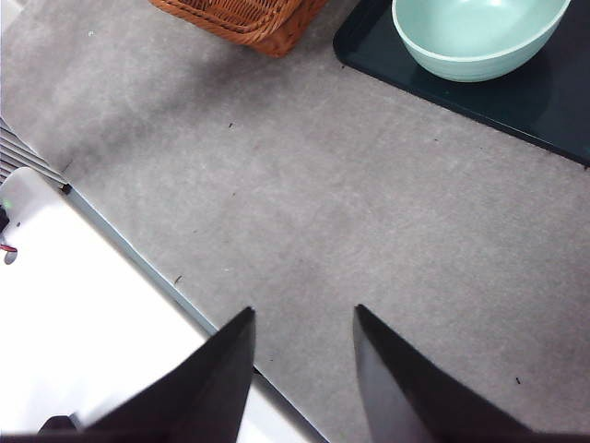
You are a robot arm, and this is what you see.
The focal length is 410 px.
Please estimate how far pixel column 532, row 257 lies from pixel column 276, row 377. Answer in centimetres. Return JSON.
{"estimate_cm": 19.8}
Please estimate how far pixel column 322, row 58 lies from pixel column 282, row 111. Answer in centimetres. Return JSON.
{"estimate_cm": 6.4}
Please estimate how far pixel column 66, row 365 lies from pixel column 553, row 27. Answer in centimetres. Return JSON.
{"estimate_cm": 46.9}
Looking at this photo, is pixel column 66, row 365 or pixel column 532, row 257 farther from where the picture was taken? Return JSON.
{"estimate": "pixel column 66, row 365"}
Find the depth of pixel column 282, row 111. Answer in centimetres. Return JSON.
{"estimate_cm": 39.6}
Give me the depth of pixel column 553, row 27. Answer in centimetres. Return JSON.
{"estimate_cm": 26.9}
For this image, determine the depth of pixel column 276, row 377. Answer in centimetres. Return JSON.
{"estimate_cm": 31.0}
If I'm looking through this camera, how far away is pixel column 31, row 362, in centimetres? Return JSON.
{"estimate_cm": 39.7}
